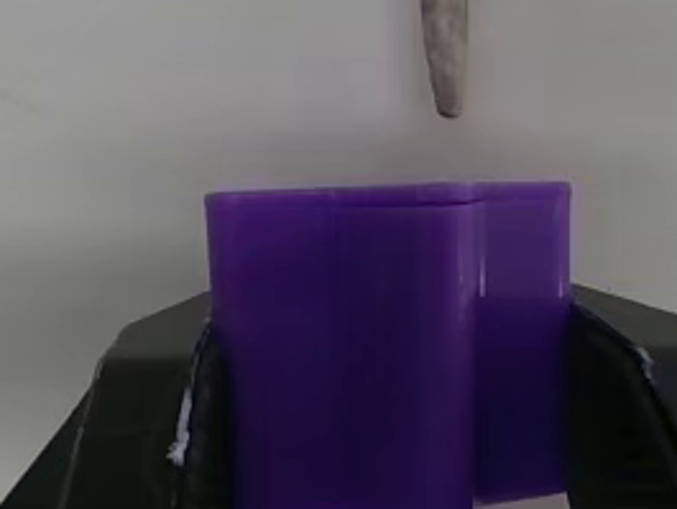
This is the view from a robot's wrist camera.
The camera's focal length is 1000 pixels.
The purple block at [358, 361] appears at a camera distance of 0.086 m.
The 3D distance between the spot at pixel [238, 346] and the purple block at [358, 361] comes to 0.011 m.
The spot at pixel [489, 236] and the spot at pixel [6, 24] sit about 0.057 m from each other.
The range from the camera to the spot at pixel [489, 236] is 0.086 m.
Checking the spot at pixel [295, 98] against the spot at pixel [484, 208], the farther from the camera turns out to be the spot at pixel [295, 98].
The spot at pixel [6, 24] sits 0.105 m from the camera.
